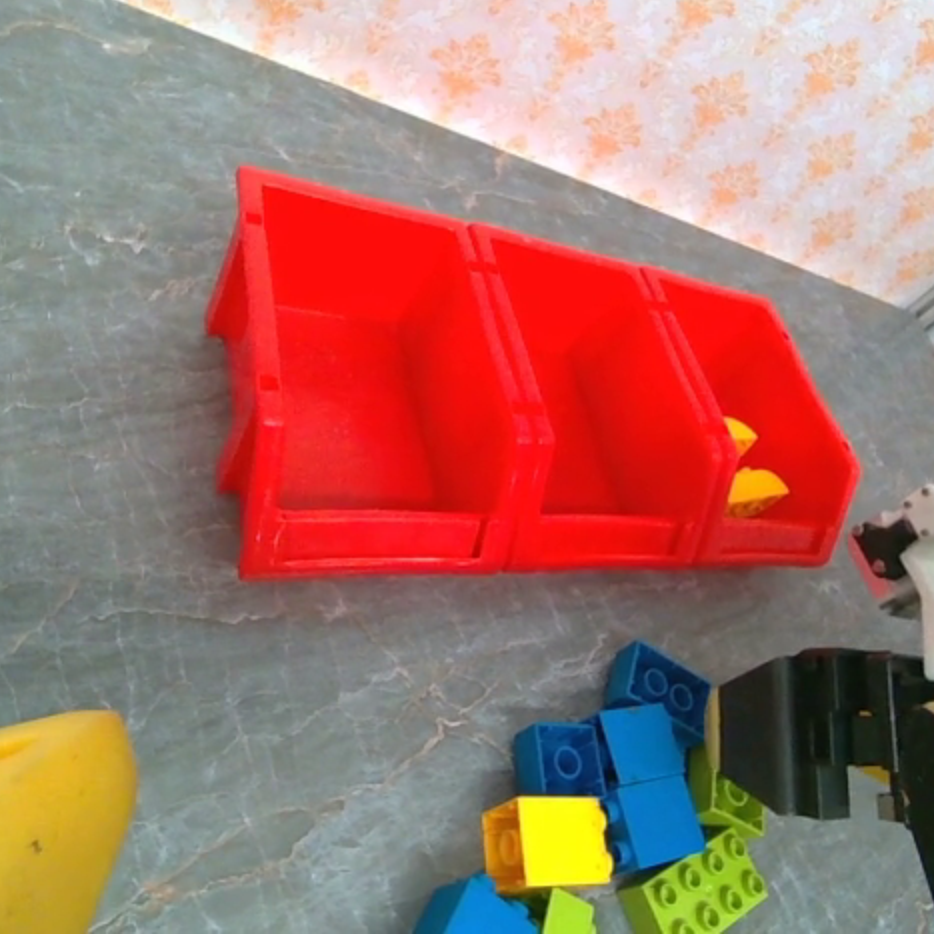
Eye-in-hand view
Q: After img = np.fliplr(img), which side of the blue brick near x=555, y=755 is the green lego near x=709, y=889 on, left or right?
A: left
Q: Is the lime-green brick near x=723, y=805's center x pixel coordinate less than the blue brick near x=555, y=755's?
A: no
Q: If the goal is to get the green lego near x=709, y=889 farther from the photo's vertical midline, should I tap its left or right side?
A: left
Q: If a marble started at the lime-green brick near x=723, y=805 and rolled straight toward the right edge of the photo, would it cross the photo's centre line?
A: no
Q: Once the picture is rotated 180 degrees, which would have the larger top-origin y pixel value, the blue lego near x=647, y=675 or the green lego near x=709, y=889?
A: the blue lego
